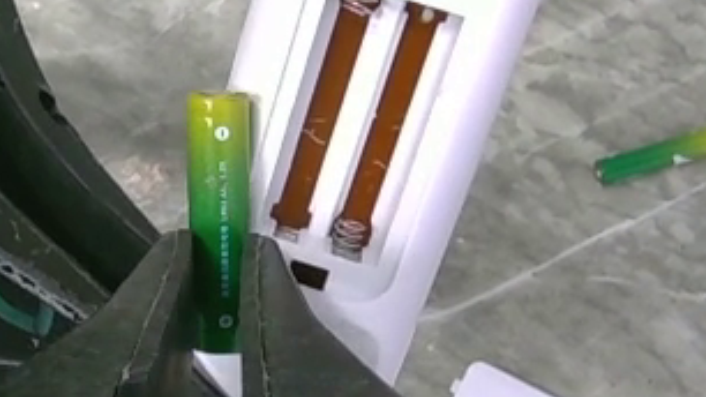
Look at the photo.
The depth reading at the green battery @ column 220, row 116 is 13.8 centimetres.
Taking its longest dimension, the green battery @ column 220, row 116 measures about 4.2 centimetres.
